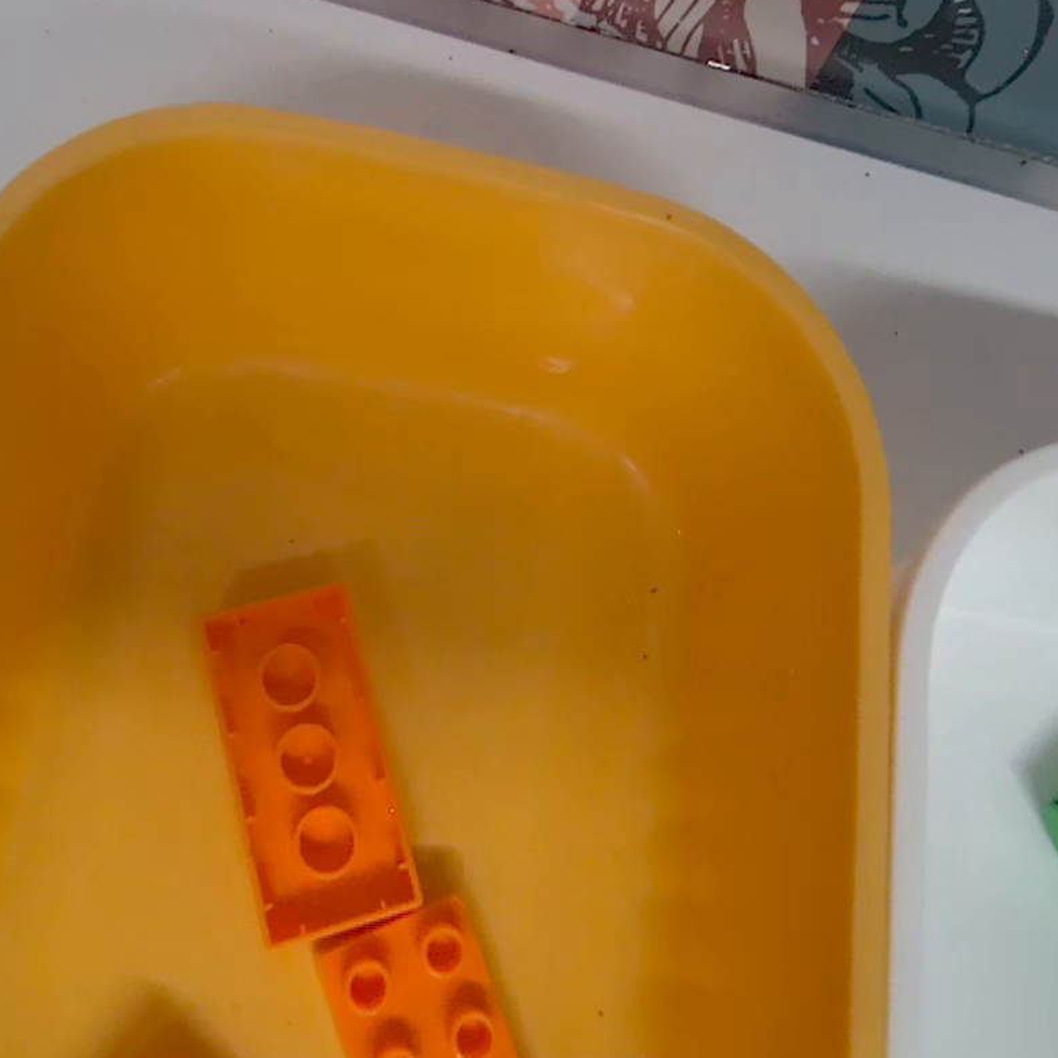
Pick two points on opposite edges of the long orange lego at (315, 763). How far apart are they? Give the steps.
Actual size ≈ 3.0 cm
Edges: (235, 783), (381, 747)
Size in the image = √((381 - 235)² + (783 - 747)²) = 150 px
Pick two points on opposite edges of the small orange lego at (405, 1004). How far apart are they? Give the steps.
Actual size ≈ 3.2 cm
Edges: (337, 1028), (491, 976)
Size in the image = √((491 - 337)² + (1028 - 976)²) = 163 px
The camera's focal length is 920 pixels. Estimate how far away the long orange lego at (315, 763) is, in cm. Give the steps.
Depth = focal length · actual size / size in the image = 920 · 3.0 / 150 = 18.4 cm
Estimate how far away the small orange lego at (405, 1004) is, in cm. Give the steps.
Depth = focal length · actual size / size in the image = 920 · 3.2 / 163 = 18.1 cm
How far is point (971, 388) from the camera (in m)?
0.243
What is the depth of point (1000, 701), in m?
0.218
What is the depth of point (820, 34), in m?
0.271
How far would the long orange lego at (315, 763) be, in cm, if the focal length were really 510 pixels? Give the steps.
Depth = focal length · actual size / size in the image = 510 · 3.0 / 150 = 10.2 cm
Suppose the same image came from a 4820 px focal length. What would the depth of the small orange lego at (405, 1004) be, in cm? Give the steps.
Depth = focal length · actual size / size in the image = 4820 · 3.2 / 163 = 94.6 cm
